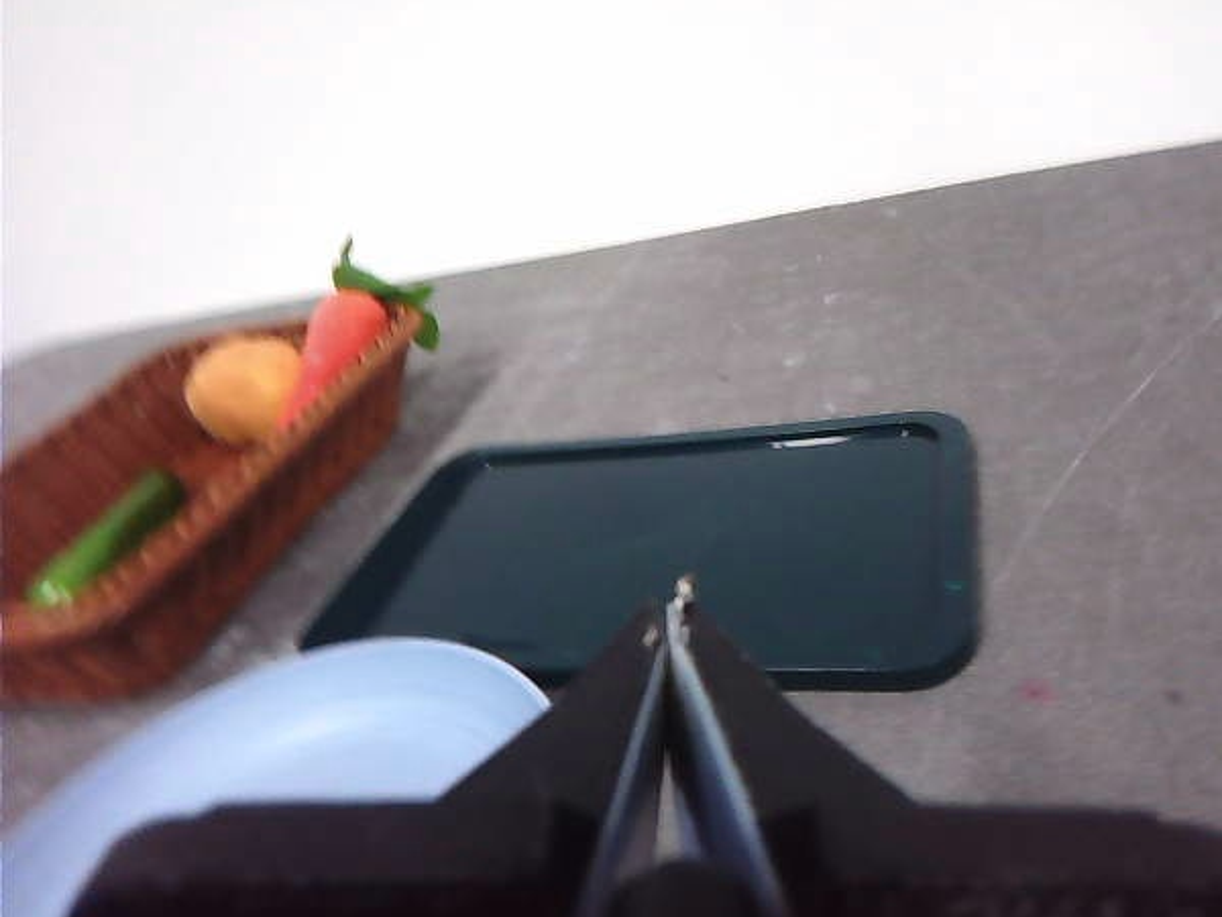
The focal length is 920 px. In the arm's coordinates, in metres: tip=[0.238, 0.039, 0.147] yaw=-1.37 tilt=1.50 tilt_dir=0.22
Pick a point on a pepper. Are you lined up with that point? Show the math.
Pepper: at (108, 543)
Spot straight below the gripper: below the picture
Gap right in the picture: about -0.285 m
Gap up in the picture: about 0.269 m
Picture right, in the arm's axes = (cos(yaw), sin(yaw)) = (cos(-1.37), sin(-1.37)) = (0.199, -0.980)
Picture up, in the arm's axes = (-sin(yaw), cos(yaw)) = (0.980, 0.199)
Move = gap right * picture right + gap up * picture up = -0.285 * (0.199, -0.980) + 0.269 * (0.980, 0.199) = (0.207, 0.333) m
New position = tip + move = (0.238, 0.039) + (0.207, 0.333) = (0.445, 0.372) m
Length of the move = sqrt(0.207^2 + 0.333^2) = 0.392 m
Lined up (within 0.02 m)? 0.392 >= 0.02, so no
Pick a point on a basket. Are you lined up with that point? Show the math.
Basket: at (227, 522)
Spot straight below the gripper: below the picture
Gap right in the picture: about -0.208 m
Gap up in the picture: about 0.241 m
Picture right, in the arm's axes = (cos(yaw), sin(yaw)) = (cos(-1.37), sin(-1.37)) = (0.199, -0.980)
Picture up, in the arm's axes = (-sin(yaw), cos(yaw)) = (0.980, 0.199)
Move = gap right * picture right + gap up * picture up = -0.208 * (0.199, -0.980) + 0.241 * (0.980, 0.199) = (0.195, 0.252) m
New position = tip + move = (0.238, 0.039) + (0.195, 0.252) = (0.433, 0.291) m
Length of the move = sqrt(0.195^2 + 0.252^2) = 0.319 m
Lined up (within 0.02 m)? 0.319 >= 0.02, so no
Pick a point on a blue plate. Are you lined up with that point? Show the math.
Blue plate: at (186, 767)
Spot straight below the gripper: below the picture
Gap right in the picture: about -0.201 m
Gap up in the picture: about 0.147 m
Picture right, in the arm's axes = (cos(yaw), sin(yaw)) = (cos(-1.37), sin(-1.37)) = (0.199, -0.980)
Picture up, in the arm's axes = (-sin(yaw), cos(yaw)) = (0.980, 0.199)
Move = gap right * picture right + gap up * picture up = -0.201 * (0.199, -0.980) + 0.147 * (0.980, 0.199) = (0.104, 0.226) m
New position = tip + move = (0.238, 0.039) + (0.104, 0.226) = (0.342, 0.265) m
Length of the move = sqrt(0.104^2 + 0.226^2) = 0.249 m
Lined up (within 0.02 m)? 0.249 >= 0.02, so no
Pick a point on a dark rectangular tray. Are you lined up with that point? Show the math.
Dark rectangular tray: at (713, 543)
Spot straight below the gripper: below the picture
Gap right in the picture: about -0.007 m
Gap up in the picture: about 0.225 m
Picture right, in the arm's axes = (cos(yaw), sin(yaw)) = (cos(-1.37), sin(-1.37)) = (0.199, -0.980)
Picture up, in the arm's axes = (-sin(yaw), cos(yaw)) = (0.980, 0.199)
Move = gap right * picture right + gap up * picture up = -0.007 * (0.199, -0.980) + 0.225 * (0.980, 0.199) = (0.219, 0.052) m
New position = tip + move = (0.238, 0.039) + (0.219, 0.052) = (0.457, 0.091) m
Length of the move = sqrt(0.219^2 + 0.052^2) = 0.225 m
Lined up (within 0.02 m)? 0.225 >= 0.02, so no
